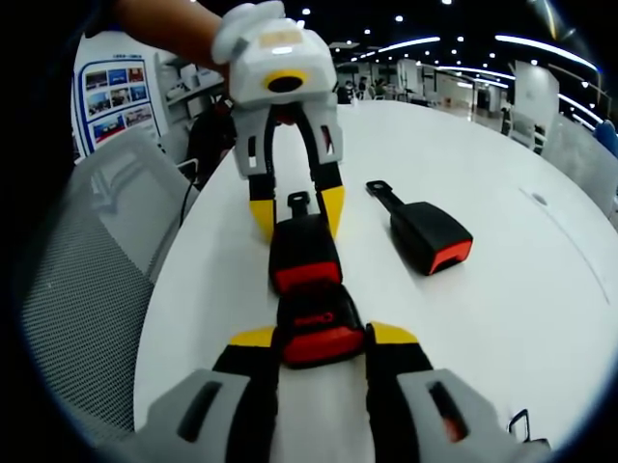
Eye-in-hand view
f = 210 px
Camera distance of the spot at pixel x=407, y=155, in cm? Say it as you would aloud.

Thirty-four centimetres

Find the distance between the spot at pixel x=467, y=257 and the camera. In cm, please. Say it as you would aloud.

Fifteen centimetres

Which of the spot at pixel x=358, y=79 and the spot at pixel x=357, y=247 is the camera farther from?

The spot at pixel x=358, y=79

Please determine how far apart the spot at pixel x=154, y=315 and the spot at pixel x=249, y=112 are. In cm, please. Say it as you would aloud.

Twenty-one centimetres

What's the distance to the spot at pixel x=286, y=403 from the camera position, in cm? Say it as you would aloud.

Nine centimetres

